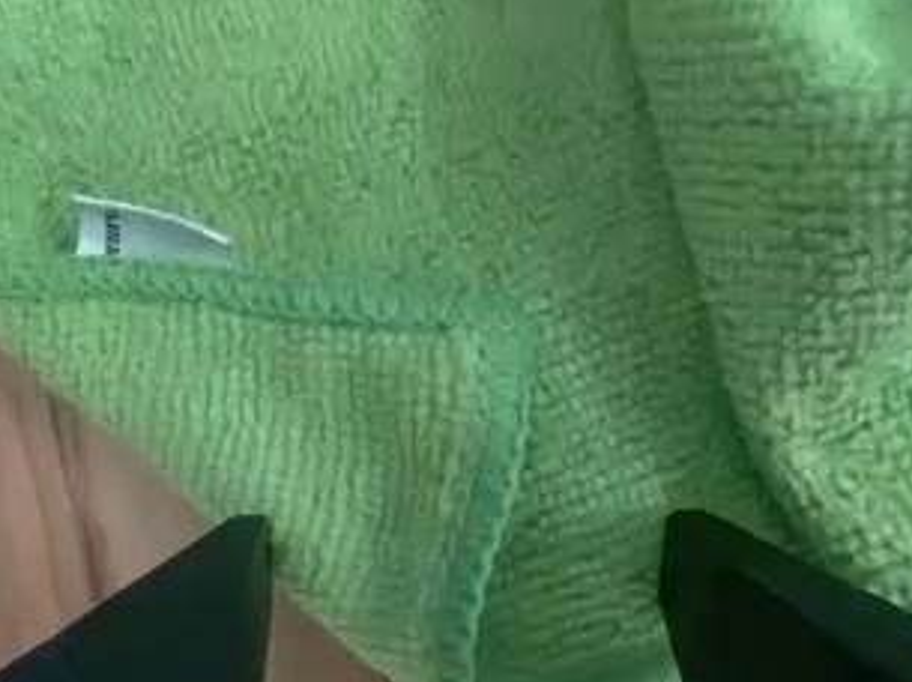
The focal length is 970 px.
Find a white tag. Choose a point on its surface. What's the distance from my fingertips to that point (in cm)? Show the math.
Where the fingertips would meet: at (468, 555), depth ≈ 10.9 cm
White tag: at (142, 228), depth ≈ 11.8 cm
Forward = object depth - fingertip depth = 11.8 - 10.9 = 0.9 cm
Right of the fingertips ≈ -3.9 cm
Down from the fingertips ≈ -3.8 cm
Distance = sqrt(forward^2 + right^2 + down^2) = sqrt(0.9^2 + (-3.9)^2 + (-3.8)^2) = 5.5 cm
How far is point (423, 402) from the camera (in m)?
0.11
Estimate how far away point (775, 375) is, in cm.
10.0
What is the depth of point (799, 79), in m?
0.10
